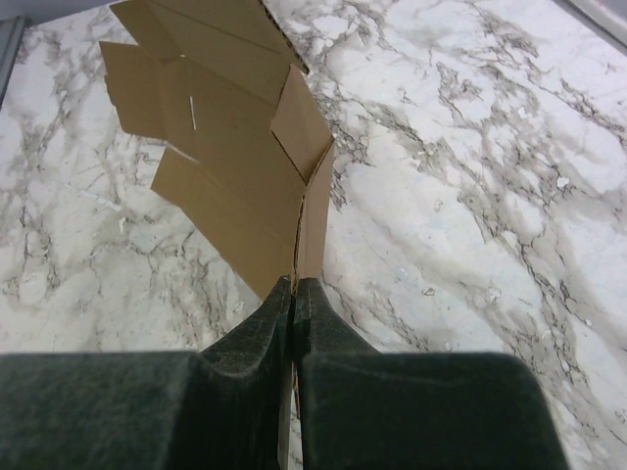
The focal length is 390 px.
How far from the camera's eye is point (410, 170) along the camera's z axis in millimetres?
346

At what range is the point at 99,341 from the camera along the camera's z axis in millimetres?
304

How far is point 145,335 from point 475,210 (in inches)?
11.13

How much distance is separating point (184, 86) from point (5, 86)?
45.0cm

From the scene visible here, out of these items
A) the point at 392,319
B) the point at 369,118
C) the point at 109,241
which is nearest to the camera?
the point at 392,319

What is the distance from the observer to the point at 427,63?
0.422 meters

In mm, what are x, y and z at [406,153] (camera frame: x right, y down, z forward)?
(84, -78, 358)

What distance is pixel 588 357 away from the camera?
0.244m

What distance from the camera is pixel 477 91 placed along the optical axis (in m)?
0.387

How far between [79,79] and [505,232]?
559 mm

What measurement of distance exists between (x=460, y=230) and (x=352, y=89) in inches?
8.09

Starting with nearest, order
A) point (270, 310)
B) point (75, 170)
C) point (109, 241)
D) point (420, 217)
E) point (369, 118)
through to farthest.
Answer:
1. point (270, 310)
2. point (420, 217)
3. point (109, 241)
4. point (369, 118)
5. point (75, 170)

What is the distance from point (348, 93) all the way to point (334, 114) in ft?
0.113

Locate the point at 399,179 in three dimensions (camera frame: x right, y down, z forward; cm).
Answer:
(7.5, -5.1, 34.3)

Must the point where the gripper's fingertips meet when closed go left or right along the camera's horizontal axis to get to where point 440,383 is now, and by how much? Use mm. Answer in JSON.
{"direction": "right", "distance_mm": 17}

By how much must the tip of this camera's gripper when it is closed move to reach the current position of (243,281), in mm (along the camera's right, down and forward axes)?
(-51, 18, 163)

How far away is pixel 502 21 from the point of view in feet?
1.452

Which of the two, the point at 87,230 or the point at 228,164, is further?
the point at 87,230

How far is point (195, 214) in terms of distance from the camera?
348 millimetres

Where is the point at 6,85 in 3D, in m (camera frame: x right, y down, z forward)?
(-0.439, -0.215, 0.542)

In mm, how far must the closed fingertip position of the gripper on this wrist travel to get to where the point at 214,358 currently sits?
78

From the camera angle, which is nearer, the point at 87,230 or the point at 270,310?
the point at 270,310

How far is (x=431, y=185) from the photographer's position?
334mm

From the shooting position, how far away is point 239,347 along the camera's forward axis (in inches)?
3.18

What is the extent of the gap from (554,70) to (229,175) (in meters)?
0.344

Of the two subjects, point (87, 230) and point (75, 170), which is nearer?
point (87, 230)

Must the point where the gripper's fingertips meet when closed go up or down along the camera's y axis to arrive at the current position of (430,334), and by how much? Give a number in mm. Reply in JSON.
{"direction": "down", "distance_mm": 50}
